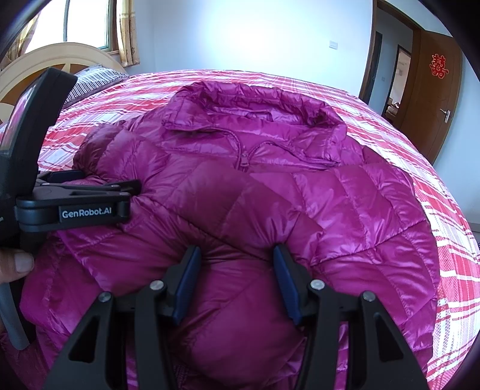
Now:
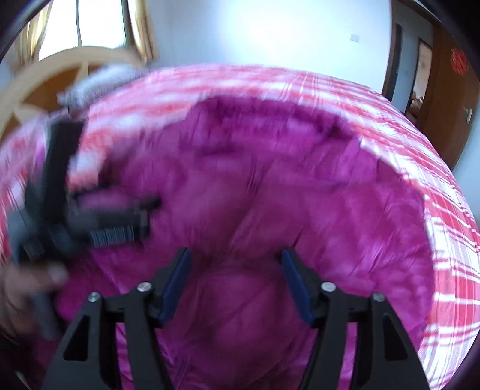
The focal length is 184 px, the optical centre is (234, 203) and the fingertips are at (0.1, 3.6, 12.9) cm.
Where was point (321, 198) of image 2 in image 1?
[315, 177]
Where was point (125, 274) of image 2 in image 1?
[104, 265]
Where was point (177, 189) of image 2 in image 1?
[159, 173]
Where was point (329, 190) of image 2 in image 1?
[321, 171]
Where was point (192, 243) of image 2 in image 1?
[179, 229]
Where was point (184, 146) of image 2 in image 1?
[165, 133]
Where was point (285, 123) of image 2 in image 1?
[269, 112]
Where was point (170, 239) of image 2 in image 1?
[154, 226]
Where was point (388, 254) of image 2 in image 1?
[389, 230]
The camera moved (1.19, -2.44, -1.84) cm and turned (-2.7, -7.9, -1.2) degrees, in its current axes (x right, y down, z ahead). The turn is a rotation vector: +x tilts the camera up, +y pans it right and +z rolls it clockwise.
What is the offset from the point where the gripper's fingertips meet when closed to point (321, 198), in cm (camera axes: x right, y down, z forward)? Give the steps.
Same point in image 1: (315, 177)
Lens distortion: small
Without the rotation = (315, 177) rotated by (2.7, 7.9, 1.2) degrees = (349, 168)
Shift in y = 168 - 198 = -30 px
Pixels from centre = 168 - 203 = -35 px
Depth = (focal length * move down - pixels from centre * move ahead) / shift = (184 * (-2.44) - (-35) * (-1.84)) / (-30) = (-448.96 - 64.4) / (-30) = -513.36 / (-30) = 17.1 cm
Right of the camera: about 8.8 cm
Down from the camera: about -0.5 cm
Offset = (right, down, depth) - fingertips = (8.8, -0.5, 17.1) - (0.1, 3.6, 12.9) = (8.7, -4.1, 4.2) cm
Would closing now pinch that exact spot? no
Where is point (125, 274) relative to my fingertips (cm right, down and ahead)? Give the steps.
Same point in image 1: (104, 265)
Lens distortion: too large to triangulate
Depth: about 12.4 cm
Right of the camera: about -9.1 cm
Down from the camera: about 5.9 cm
Offset = (right, down, depth) - fingertips = (-9.1, 5.9, 12.4) - (0.1, 3.6, 12.9) = (-9.2, 2.3, -0.5) cm
Would closing now pinch that exact spot? no
